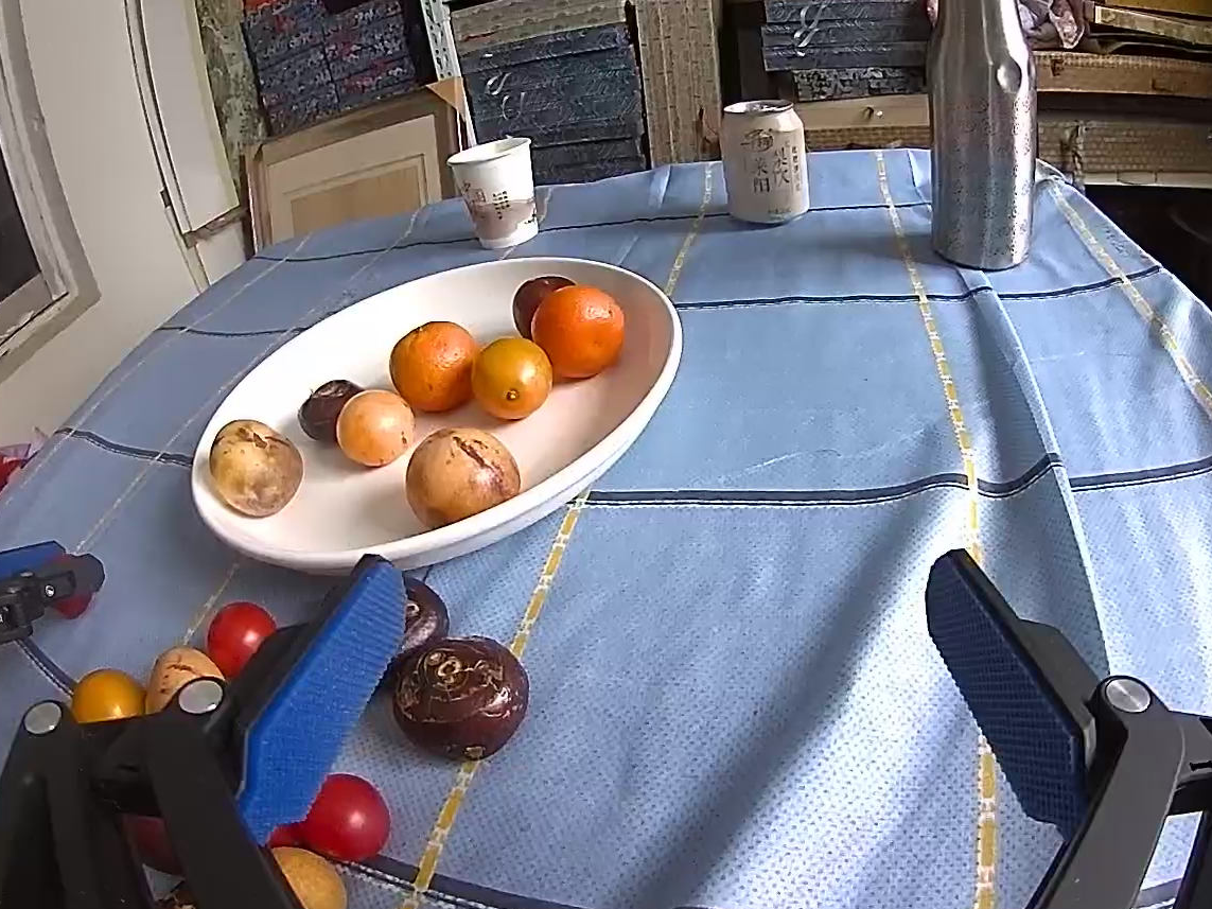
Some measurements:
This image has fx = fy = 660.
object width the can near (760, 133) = 0.061 meters
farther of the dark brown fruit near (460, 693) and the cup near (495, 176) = the cup
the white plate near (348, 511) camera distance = 0.260 meters
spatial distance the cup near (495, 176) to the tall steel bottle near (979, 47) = 0.378 meters
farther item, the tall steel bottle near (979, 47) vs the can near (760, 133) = the can
